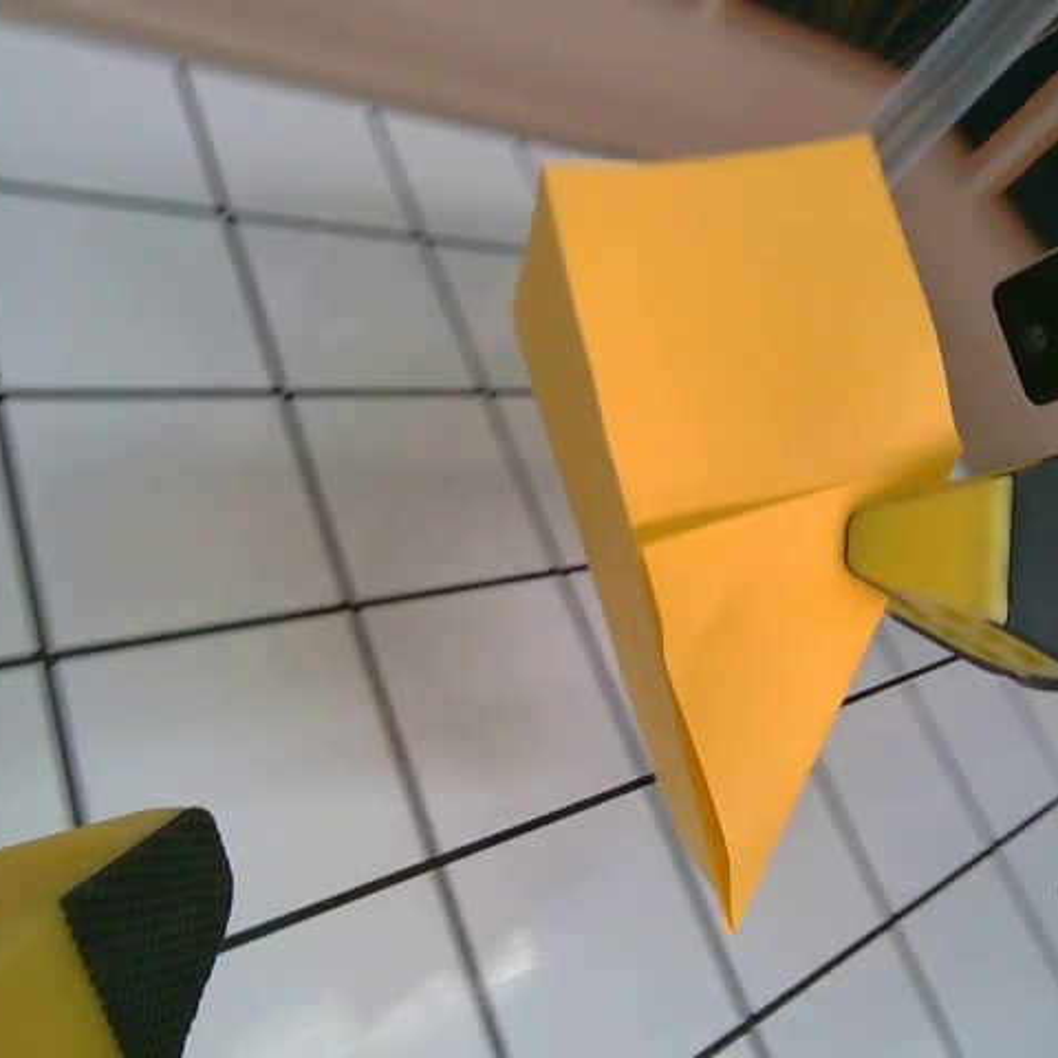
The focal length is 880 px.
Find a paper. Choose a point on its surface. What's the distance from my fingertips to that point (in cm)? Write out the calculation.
Where the fingertips would meet: pixel (646, 851), depth ≈ 9.4 cm
Paper: pixel (721, 318), depth ≈ 21.8 cm
Forward = object depth - fingertip depth = 21.8 - 9.4 = 12.4 cm
Right of the fingertips ≈ 2.1 cm
Down from the fingertips ≈ -8.8 cm
Total distance = √(forward² + right² + down²) = √(12.4² + 2.1² + (-8.8)²) = 15.3 cm
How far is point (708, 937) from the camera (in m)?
0.35
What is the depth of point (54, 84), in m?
0.38
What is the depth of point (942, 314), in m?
0.76
